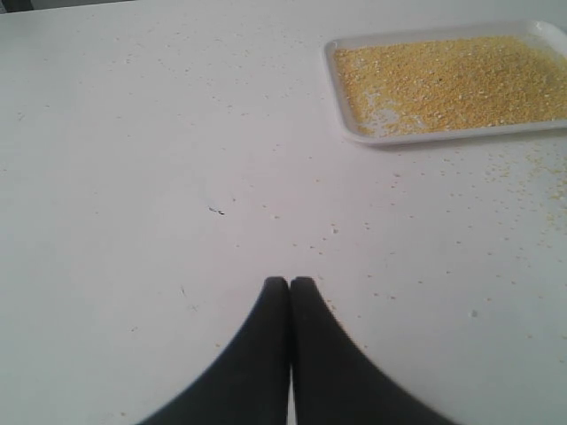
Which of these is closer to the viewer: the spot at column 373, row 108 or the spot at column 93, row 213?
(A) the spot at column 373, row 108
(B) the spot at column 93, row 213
B

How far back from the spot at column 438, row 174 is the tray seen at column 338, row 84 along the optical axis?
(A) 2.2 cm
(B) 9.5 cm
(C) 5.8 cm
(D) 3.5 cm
B

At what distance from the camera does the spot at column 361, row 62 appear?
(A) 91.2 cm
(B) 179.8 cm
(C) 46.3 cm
C

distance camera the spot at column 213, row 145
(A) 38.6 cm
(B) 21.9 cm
A

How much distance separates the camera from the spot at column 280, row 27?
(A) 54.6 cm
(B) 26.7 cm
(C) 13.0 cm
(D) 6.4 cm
A

